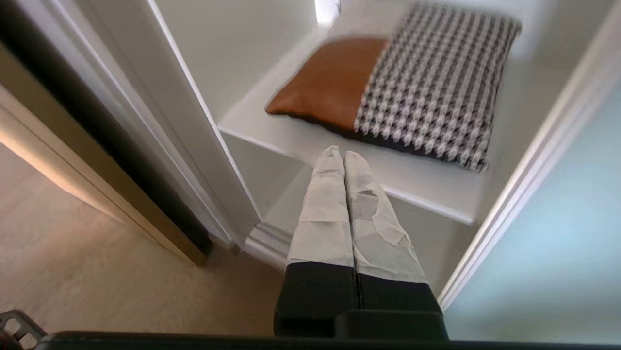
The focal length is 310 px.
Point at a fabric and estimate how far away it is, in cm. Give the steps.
Location: (425, 111)
Endpoints: (376, 64), (496, 94)
Apparent size = sqrt((496 - 376)**2 + (94 - 64)**2) = 124 px
Real size ~ 22.5 cm
Distance from the camera = focal length * real size / apparent size = 310 * 22.5 / 124 = 56.2 cm
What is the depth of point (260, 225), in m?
1.144
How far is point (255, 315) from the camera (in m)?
1.031
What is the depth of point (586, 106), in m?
0.214
